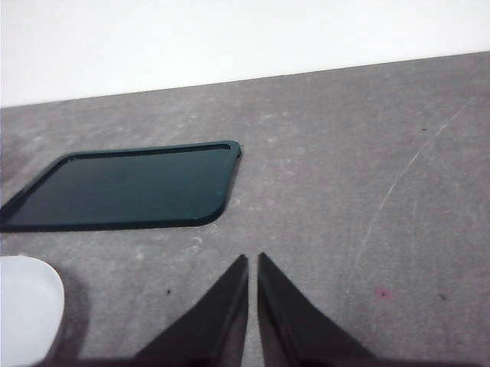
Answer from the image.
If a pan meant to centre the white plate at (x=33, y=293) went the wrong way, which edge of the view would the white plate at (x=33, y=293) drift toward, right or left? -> left
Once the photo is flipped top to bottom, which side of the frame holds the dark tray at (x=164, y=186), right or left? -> left
